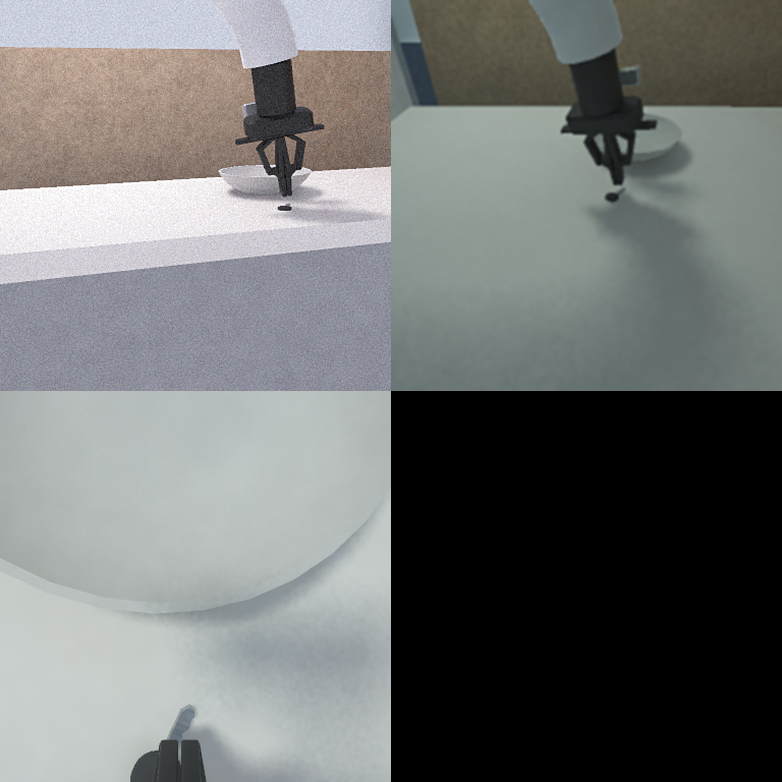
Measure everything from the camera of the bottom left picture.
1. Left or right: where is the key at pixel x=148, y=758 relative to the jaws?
left
